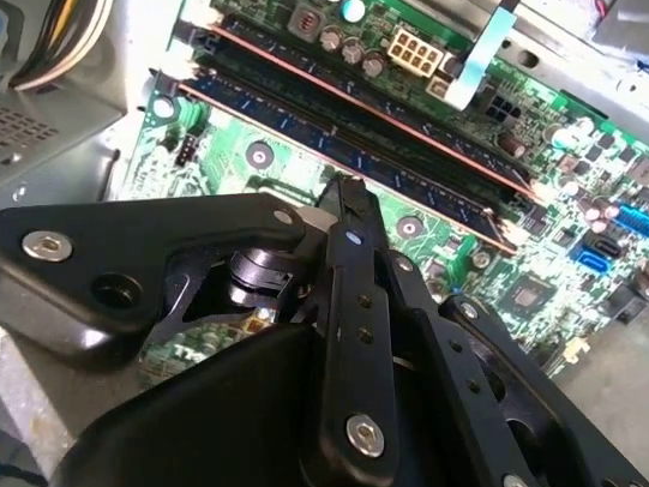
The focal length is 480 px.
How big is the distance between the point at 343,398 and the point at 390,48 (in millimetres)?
139

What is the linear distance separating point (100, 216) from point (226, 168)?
0.129 metres

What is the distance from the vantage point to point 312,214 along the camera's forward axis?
0.431 ft

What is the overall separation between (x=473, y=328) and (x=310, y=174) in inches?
4.55

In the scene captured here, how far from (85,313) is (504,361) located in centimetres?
8.4

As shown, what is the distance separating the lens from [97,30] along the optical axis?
177 millimetres

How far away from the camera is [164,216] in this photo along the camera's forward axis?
90 mm

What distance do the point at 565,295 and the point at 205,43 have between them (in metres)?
0.201

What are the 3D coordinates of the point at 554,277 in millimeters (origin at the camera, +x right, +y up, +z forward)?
(113, -17, 229)

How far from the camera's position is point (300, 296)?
11.2 centimetres

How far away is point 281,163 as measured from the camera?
8.07 inches

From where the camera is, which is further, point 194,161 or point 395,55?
point 194,161

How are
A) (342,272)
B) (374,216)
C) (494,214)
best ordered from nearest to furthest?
1. (342,272)
2. (374,216)
3. (494,214)

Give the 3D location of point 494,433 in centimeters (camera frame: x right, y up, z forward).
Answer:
(2.7, -3.0, 7.4)

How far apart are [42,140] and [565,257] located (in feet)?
0.732

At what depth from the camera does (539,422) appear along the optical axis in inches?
3.73

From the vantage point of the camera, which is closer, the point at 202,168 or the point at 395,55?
the point at 395,55

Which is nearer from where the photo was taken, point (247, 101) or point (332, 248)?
point (332, 248)

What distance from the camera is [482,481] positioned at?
6.4 centimetres

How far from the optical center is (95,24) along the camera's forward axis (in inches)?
6.93

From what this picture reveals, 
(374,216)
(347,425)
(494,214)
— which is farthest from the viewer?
(494,214)

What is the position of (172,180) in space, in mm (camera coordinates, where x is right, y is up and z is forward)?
(-68, 28, 211)

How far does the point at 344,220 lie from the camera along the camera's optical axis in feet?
0.431
